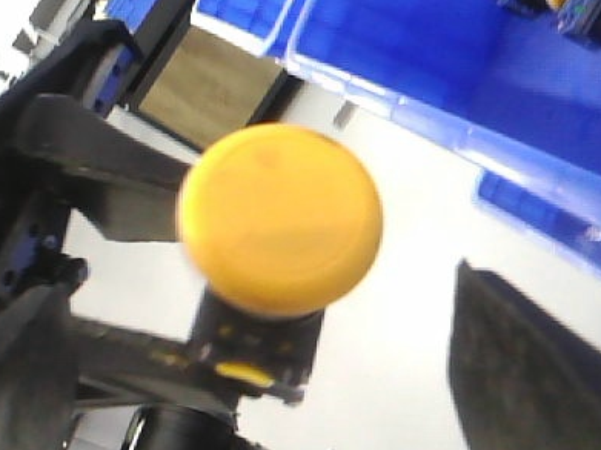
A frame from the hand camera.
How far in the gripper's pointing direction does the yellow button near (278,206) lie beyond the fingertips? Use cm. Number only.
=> 2.3
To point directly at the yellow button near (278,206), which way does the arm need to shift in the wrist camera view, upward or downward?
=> up
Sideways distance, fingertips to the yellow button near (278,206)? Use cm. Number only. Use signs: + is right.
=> 0.4
